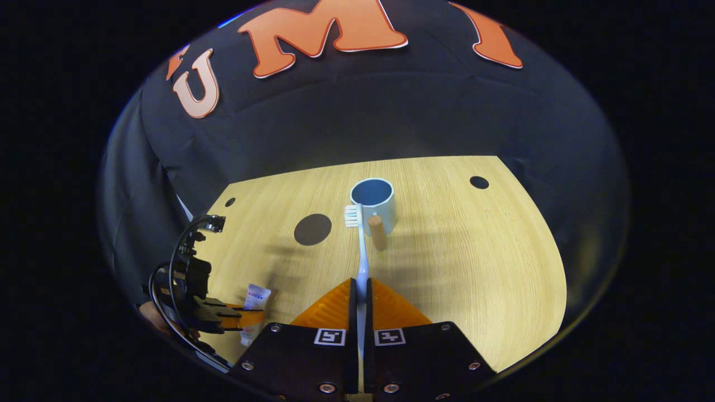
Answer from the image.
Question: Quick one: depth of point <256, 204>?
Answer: 0.513 metres

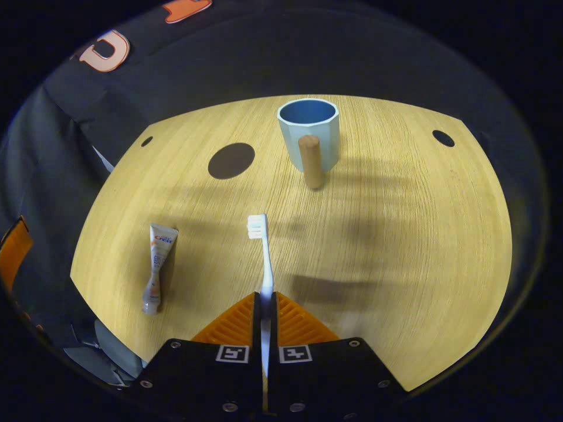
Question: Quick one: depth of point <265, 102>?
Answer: 0.414 metres

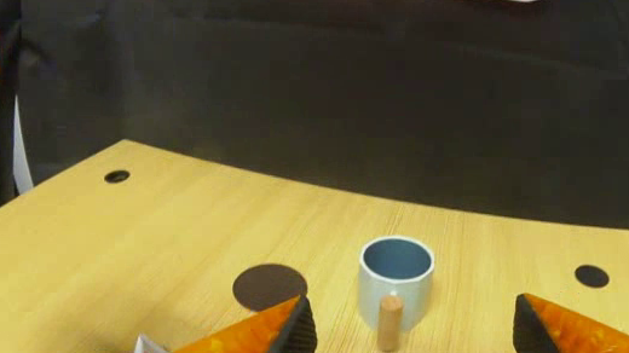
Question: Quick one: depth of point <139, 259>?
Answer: 0.479 metres

